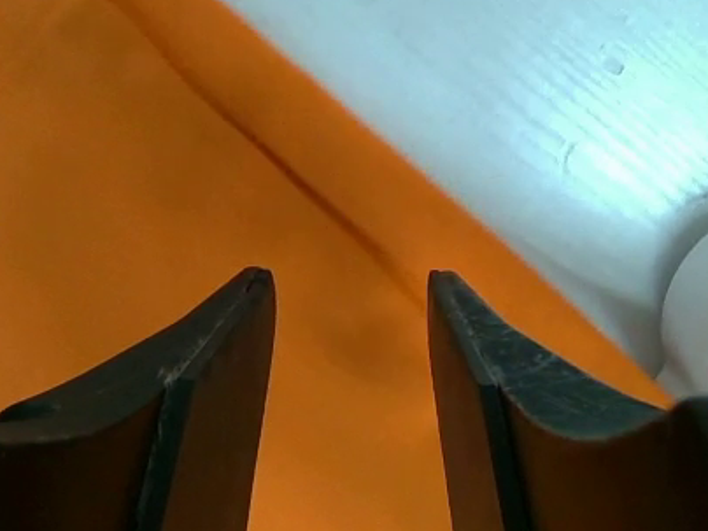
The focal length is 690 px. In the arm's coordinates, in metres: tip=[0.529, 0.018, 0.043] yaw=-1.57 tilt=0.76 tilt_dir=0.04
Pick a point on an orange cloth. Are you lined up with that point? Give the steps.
Orange cloth: at (60, 144)
Where the gripper would land if lowered straight down: (353, 263)
Error right in the image ~ -0.073 m
Error up in the image ~ 0.029 m
Image right, in the arm's axes = (cos(yaw), sin(yaw)) = (cos(-1.57), sin(-1.57)) = (0.001, -1.000)
Image up, in the arm's axes = (-sin(yaw), cos(yaw)) = (1.000, 0.001)
Move = error right * image right + error up * image up = -0.073 * (0.001, -1.000) + 0.029 * (1.000, 0.001) = (0.029, 0.073) m
Target = tip + move = (0.529, 0.018) + (0.029, 0.073) = (0.558, 0.091) m
Distance to move = sqrt(0.029**2 + 0.073**2) = 0.079 m
Lined up (within 0.02 m)? 0.079 >= 0.02, so no
